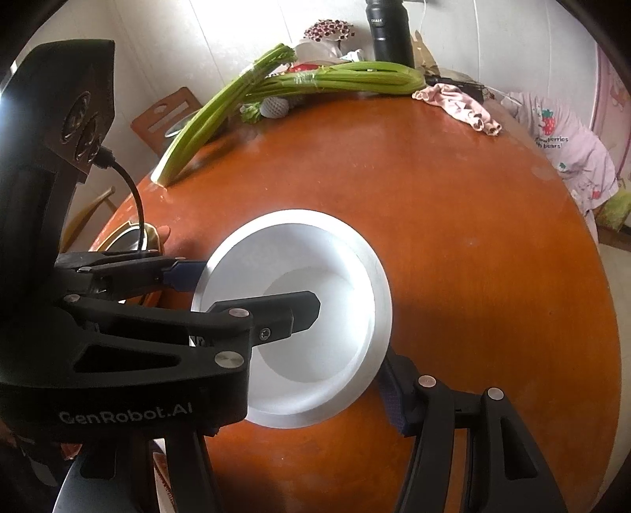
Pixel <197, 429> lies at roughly 5 centimetres from the camera.
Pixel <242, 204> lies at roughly 28 centimetres from the camera.
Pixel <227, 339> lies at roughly 7 centimetres from the camera.
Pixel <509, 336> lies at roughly 13 centimetres from the camera.
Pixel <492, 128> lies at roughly 26 centimetres from the camera.
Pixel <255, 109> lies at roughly 44 centimetres from the camera.
